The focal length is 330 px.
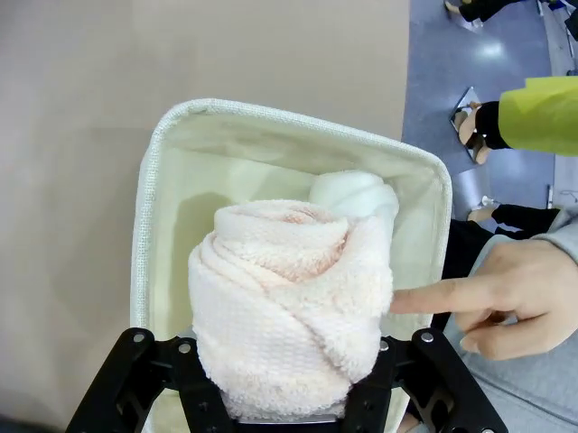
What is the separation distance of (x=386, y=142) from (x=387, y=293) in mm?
142

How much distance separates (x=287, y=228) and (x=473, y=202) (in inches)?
69.92

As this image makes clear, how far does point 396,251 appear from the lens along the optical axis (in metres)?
0.288

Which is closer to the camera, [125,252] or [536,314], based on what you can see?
[536,314]

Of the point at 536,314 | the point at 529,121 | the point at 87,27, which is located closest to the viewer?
the point at 536,314

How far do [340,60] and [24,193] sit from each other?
13.99 inches

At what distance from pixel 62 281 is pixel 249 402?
26.6 cm

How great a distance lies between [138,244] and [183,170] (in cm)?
14.1

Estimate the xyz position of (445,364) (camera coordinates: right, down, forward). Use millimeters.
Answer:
(49, 44, 88)

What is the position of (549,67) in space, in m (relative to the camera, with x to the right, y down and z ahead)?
(2.198, -1.318, 1.900)

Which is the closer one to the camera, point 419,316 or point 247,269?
point 247,269

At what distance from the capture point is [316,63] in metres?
0.326

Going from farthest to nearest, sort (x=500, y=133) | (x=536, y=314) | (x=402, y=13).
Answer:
1. (x=500, y=133)
2. (x=402, y=13)
3. (x=536, y=314)

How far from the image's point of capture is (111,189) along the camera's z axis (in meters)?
0.265

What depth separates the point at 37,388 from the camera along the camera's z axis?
0.797 feet

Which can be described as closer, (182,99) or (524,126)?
(182,99)

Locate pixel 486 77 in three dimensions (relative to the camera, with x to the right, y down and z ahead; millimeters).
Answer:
(1136, -842, 1521)

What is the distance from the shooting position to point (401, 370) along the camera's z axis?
3.86 inches

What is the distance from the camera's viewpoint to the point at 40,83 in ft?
0.727

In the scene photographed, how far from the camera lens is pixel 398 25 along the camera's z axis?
364 millimetres

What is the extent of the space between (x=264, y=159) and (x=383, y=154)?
0.362 ft

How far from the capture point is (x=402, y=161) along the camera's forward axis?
0.237m

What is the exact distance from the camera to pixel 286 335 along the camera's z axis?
0.269 ft
